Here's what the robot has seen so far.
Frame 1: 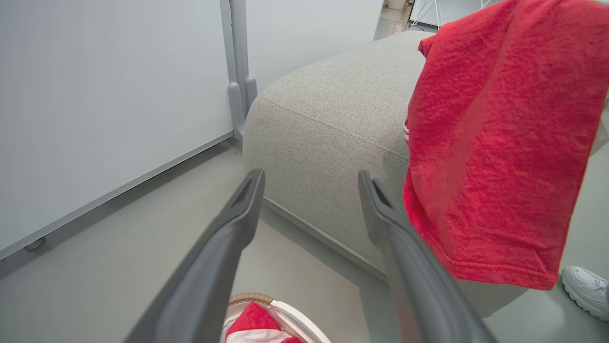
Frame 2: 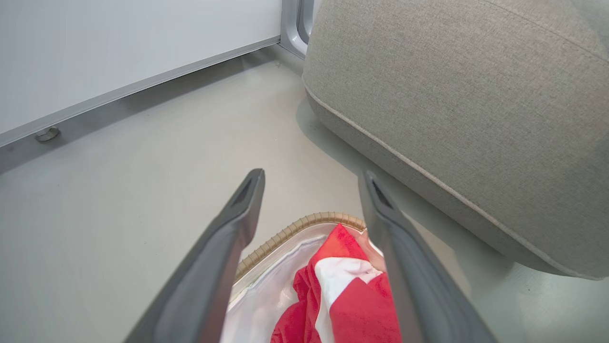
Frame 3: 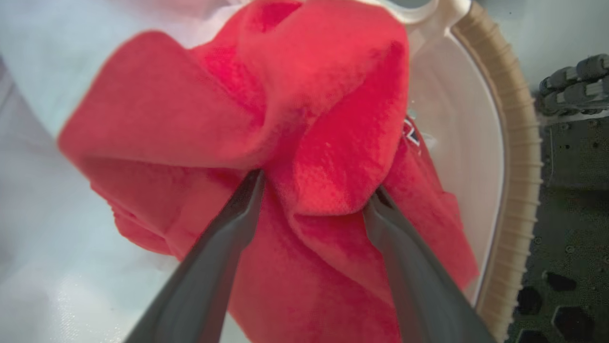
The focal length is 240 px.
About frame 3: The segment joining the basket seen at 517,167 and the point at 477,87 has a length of 37 mm.
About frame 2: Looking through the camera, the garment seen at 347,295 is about 193 mm away.
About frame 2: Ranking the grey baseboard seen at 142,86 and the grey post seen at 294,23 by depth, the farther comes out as the grey post.
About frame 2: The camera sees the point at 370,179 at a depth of 96 mm.
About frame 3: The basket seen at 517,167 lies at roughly 91 mm from the camera.
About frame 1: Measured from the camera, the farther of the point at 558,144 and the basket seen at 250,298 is the basket seen at 250,298.
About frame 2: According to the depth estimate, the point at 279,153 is 476 mm from the camera.
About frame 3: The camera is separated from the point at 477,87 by 97 mm.
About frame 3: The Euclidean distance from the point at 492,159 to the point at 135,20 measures 185 mm.
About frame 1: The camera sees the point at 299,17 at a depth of 772 mm.
